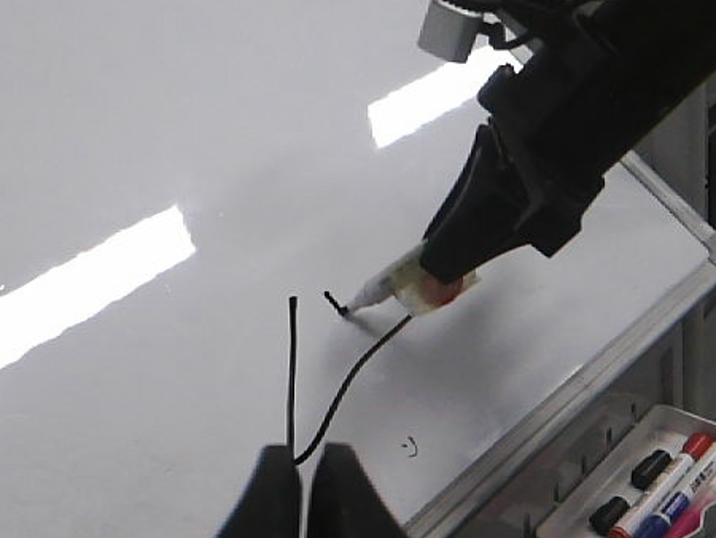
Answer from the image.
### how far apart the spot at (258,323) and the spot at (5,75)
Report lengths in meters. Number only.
0.21

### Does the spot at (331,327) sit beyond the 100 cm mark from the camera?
Nope

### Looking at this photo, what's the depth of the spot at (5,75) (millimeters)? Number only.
461

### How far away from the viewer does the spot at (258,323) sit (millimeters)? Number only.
446

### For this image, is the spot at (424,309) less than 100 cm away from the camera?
Yep

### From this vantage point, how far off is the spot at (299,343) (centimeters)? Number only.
45

